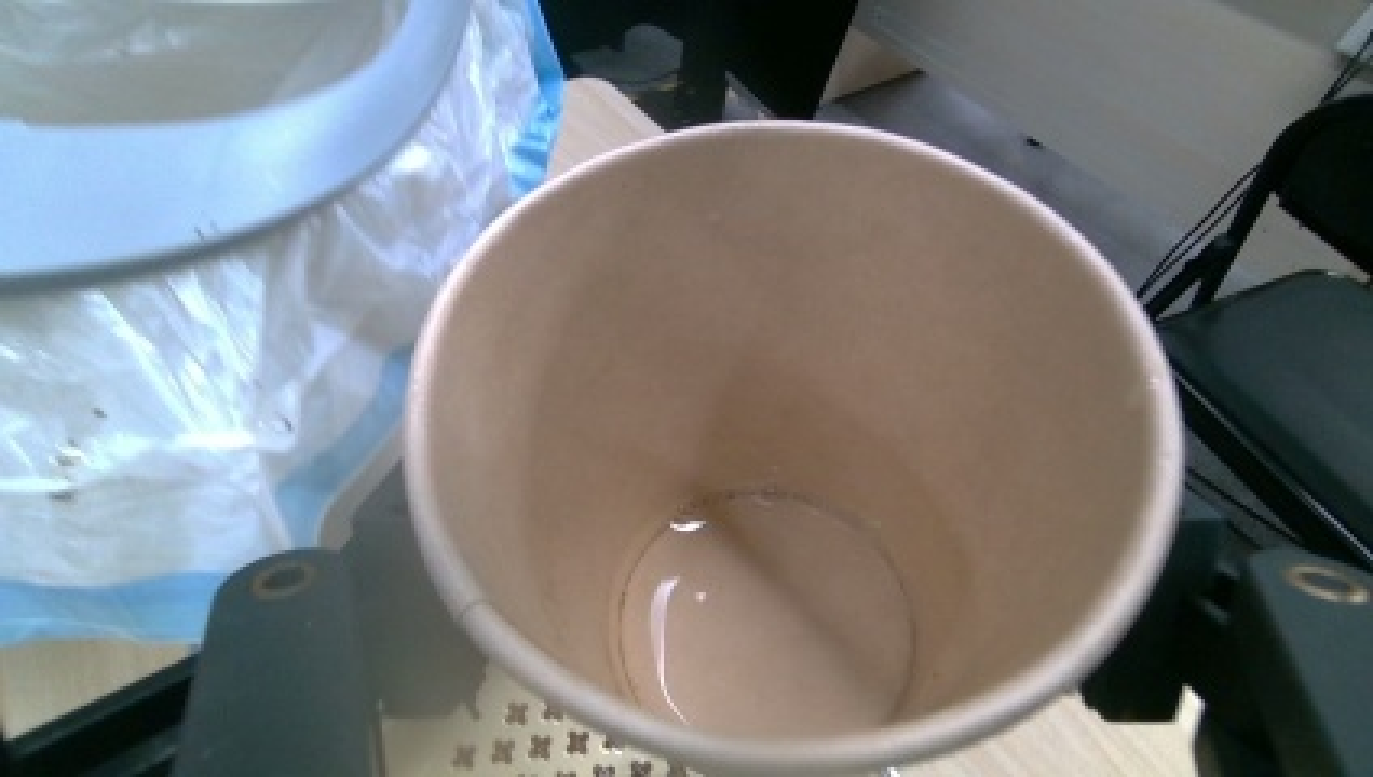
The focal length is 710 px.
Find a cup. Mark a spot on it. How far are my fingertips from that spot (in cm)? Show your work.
Where the fingertips would meet: pixel (741, 428), depth ≈ 11.2 cm
Cup: pixel (794, 428), depth ≈ 14.7 cm
Forward = object depth - fingertip depth = 14.7 - 11.2 = 3.5 cm
Right of the fingertips ≈ 1.4 cm
Down from the fingertips ≈ 0.2 cm
Total distance = sqrt(forward^2 + right^2 + down^2) = sqrt(3.5^2 + 1.4^2 + 0.2^2) = 3.8 cm
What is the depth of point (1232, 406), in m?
0.796
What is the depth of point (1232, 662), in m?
0.065
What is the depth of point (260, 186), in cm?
14.0
